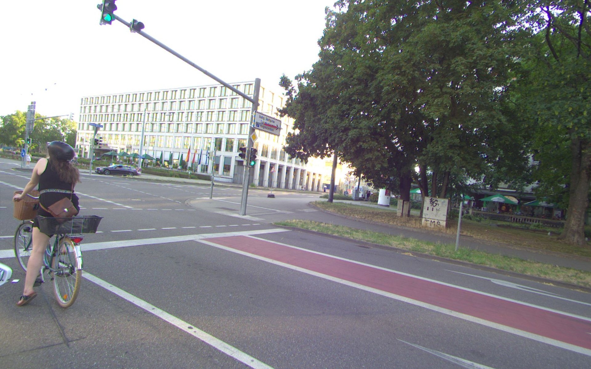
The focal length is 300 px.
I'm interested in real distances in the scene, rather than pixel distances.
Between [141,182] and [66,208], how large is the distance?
26.1m

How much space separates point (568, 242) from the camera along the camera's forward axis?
14305 millimetres

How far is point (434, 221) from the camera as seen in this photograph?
51.7 ft

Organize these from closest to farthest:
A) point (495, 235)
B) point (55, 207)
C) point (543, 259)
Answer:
point (55, 207) → point (543, 259) → point (495, 235)

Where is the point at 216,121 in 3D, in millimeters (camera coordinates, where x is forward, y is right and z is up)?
(74222, -19697, 16648)

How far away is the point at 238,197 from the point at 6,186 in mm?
14985

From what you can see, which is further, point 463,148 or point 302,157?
point 302,157

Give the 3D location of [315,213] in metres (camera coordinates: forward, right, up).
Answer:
(18.95, 1.18, -1.23)

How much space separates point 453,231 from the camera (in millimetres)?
15029

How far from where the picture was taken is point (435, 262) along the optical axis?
8956mm

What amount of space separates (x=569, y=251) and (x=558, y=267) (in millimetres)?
4112

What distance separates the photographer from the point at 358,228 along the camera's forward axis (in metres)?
14.1

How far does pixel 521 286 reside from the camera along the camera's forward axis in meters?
7.24

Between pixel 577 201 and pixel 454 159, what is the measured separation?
7351 mm

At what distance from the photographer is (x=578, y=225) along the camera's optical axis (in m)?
14.2

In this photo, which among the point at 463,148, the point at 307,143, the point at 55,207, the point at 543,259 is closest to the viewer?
the point at 55,207

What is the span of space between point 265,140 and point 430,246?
65.0 meters

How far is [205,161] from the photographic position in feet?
248

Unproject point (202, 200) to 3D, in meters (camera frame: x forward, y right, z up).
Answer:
(19.48, -6.06, -0.48)

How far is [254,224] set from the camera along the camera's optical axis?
1224 centimetres

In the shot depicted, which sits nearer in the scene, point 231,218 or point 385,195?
point 231,218

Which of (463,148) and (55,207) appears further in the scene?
(463,148)

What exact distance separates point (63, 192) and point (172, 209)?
11146 mm
